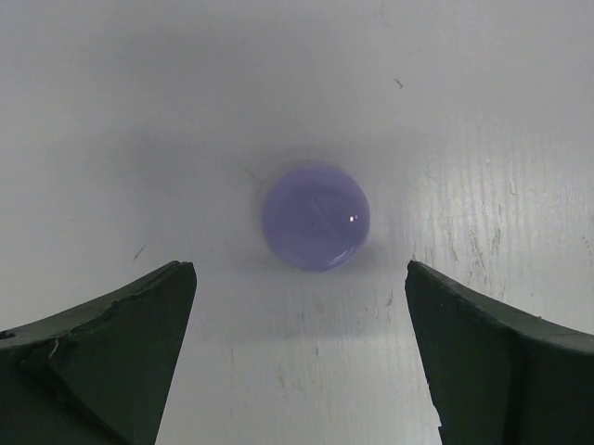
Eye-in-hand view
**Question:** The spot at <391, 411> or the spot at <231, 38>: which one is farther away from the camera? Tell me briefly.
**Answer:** The spot at <391, 411> lies farther out.

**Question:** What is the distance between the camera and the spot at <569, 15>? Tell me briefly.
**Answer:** That's 148 millimeters.

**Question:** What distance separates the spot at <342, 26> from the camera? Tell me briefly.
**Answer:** Depth: 158 millimeters.

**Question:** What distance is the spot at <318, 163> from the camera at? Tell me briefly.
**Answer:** Looks like 170 millimeters.

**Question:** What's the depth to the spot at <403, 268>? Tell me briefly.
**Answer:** The spot at <403, 268> sits about 176 millimeters away.

